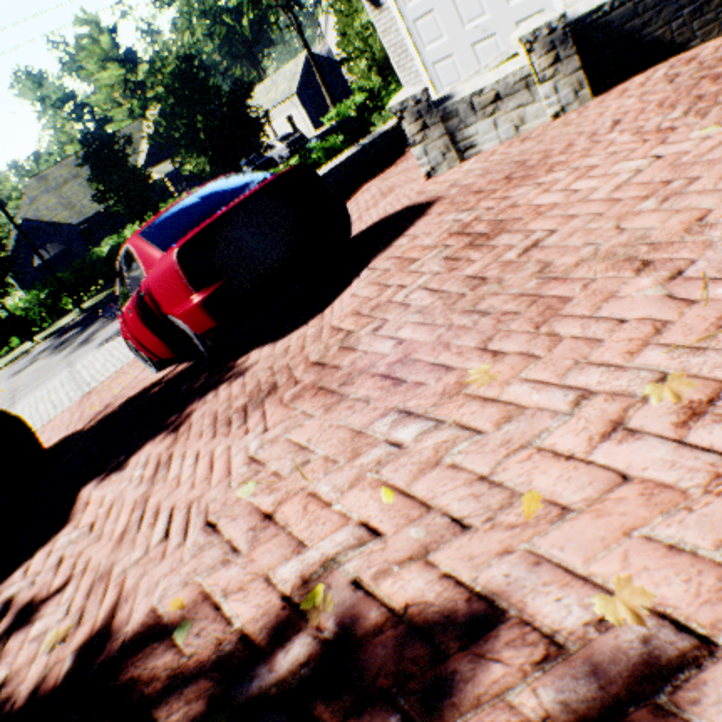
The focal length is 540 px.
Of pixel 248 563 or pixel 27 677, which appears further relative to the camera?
pixel 27 677

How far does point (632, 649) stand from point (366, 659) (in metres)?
0.73

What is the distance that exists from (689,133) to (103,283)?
2939cm

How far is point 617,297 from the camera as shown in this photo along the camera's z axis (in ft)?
8.25

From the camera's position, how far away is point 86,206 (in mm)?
33973

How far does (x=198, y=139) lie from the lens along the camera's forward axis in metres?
15.0

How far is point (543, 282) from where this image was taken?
292cm

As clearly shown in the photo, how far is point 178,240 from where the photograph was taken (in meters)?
4.63

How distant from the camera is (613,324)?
238 centimetres

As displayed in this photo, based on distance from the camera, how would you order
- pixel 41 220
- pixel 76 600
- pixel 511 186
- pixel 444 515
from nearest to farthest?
pixel 444 515 < pixel 76 600 < pixel 511 186 < pixel 41 220

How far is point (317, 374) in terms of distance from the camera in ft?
11.0

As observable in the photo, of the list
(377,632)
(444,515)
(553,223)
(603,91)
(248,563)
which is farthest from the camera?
(603,91)

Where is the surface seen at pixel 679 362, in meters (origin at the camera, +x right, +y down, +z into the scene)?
(1.14, -0.01, 2.04)

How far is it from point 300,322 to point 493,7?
8.10 m

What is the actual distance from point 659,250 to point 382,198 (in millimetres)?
5263

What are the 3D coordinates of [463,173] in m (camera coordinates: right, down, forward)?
(1.03, -1.92, 5.35)

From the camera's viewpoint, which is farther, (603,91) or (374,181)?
(374,181)

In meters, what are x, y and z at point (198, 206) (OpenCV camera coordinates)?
(-1.59, -1.51, 4.97)

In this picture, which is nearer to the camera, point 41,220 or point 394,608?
point 394,608

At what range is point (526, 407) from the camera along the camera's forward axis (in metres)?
2.24

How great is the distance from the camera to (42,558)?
12.3ft

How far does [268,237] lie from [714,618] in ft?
12.9

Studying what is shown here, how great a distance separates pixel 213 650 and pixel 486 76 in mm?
5356
